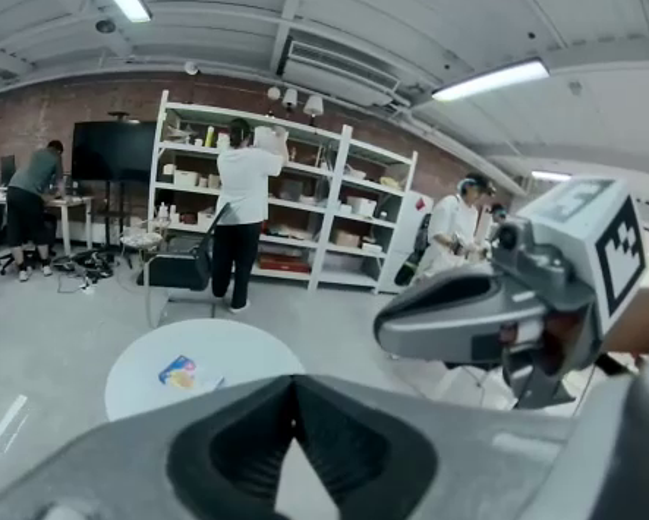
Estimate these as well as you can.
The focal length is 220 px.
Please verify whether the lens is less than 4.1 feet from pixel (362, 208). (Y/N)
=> N
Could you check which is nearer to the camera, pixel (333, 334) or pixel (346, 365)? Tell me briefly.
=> Should be pixel (346, 365).
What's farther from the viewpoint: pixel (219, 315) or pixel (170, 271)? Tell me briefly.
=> Pixel (219, 315).
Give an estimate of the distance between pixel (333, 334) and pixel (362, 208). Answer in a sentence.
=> It comes to 5.0 feet.
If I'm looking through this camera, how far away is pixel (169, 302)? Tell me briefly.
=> 5.3 feet, roughly.
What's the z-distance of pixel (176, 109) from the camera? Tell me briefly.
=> Roughly 5.4 feet.
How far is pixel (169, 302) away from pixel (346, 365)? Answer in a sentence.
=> It comes to 5.2 feet.
